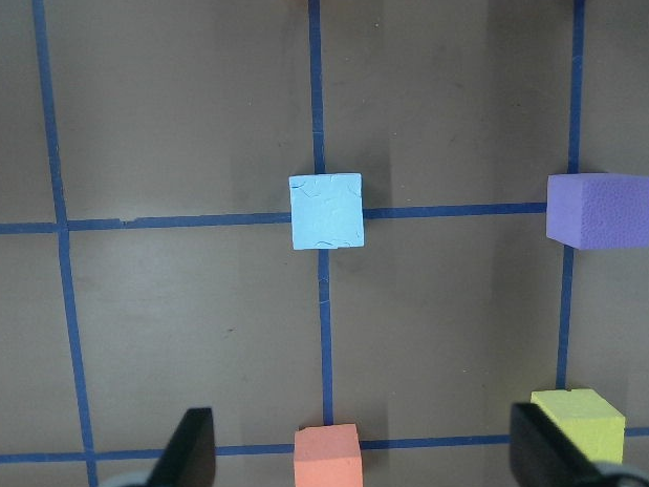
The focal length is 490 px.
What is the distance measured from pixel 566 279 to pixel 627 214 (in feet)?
0.314

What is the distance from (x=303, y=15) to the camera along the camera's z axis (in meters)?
0.429

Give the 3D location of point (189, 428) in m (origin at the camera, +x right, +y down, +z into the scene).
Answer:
(-0.036, 0.050, 0.131)

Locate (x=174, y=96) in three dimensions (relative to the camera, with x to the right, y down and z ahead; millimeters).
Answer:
(-135, -133, 439)

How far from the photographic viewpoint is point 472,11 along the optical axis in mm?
432

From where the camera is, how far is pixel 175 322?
476 millimetres

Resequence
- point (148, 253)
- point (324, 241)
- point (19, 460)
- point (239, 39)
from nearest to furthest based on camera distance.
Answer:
point (324, 241) < point (239, 39) < point (148, 253) < point (19, 460)

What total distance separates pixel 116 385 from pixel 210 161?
0.243m

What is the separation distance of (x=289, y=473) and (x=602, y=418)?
1.002 feet

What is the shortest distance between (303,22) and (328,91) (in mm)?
63

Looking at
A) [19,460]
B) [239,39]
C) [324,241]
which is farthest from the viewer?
[19,460]

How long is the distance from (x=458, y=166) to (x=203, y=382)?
32.5 centimetres

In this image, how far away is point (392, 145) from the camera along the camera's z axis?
1.480ft

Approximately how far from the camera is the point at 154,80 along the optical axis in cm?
43.6

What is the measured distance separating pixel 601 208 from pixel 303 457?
338mm

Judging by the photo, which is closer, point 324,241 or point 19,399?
point 324,241

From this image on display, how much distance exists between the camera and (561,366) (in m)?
0.493

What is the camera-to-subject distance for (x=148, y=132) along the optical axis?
444mm

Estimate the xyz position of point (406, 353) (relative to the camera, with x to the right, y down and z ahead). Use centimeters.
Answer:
(8.1, 10.9, 48.7)

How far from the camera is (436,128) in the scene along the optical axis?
0.449 m

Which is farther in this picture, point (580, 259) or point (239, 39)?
point (580, 259)

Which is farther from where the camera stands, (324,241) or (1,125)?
(1,125)

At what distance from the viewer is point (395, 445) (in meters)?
0.505
